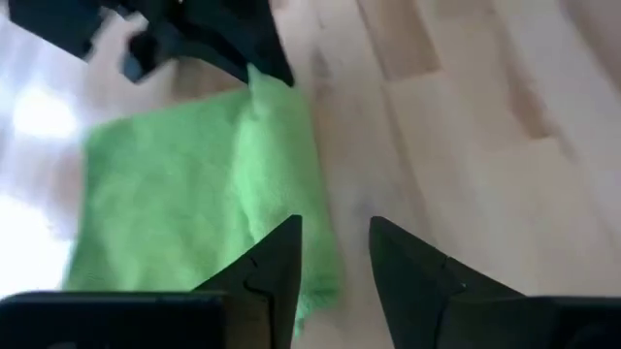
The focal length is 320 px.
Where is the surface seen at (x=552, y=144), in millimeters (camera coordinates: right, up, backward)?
(130, 18, -169)

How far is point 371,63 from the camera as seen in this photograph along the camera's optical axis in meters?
0.21

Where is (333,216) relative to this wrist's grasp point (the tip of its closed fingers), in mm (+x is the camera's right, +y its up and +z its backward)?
(1, -3, -66)

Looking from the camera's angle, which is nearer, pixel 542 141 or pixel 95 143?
pixel 542 141

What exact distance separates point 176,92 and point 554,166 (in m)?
0.25

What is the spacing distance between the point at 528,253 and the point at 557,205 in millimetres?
30

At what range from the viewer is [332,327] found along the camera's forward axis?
15.4 cm

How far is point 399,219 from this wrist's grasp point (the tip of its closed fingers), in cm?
6.9

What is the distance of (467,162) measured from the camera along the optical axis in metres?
0.17

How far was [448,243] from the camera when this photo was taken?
159 mm

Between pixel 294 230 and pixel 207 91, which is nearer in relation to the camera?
pixel 294 230

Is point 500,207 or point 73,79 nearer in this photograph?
point 500,207

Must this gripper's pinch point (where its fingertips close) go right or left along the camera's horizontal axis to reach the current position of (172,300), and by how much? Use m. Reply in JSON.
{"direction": "left", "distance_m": 0.026}

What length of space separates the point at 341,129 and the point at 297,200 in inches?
2.18

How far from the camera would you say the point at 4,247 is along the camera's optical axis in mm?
209

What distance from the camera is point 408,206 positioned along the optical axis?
0.17 metres

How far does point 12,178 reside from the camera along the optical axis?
0.23 m

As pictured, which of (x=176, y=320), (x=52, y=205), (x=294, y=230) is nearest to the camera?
(x=176, y=320)

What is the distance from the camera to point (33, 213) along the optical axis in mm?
215

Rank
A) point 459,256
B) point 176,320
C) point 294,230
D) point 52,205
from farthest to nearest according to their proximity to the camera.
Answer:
point 52,205 > point 459,256 > point 294,230 > point 176,320

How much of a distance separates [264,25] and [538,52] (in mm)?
169

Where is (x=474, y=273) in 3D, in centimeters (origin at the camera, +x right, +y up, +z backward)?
(3.5, -2.1, -6.7)

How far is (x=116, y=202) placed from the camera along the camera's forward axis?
0.659 ft

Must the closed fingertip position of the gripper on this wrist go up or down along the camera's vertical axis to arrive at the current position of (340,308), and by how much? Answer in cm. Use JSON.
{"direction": "down", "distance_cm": 4.7}

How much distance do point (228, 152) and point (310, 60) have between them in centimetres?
8.8

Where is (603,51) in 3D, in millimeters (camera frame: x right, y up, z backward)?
(171, 74, -184)

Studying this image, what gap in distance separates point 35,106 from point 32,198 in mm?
89
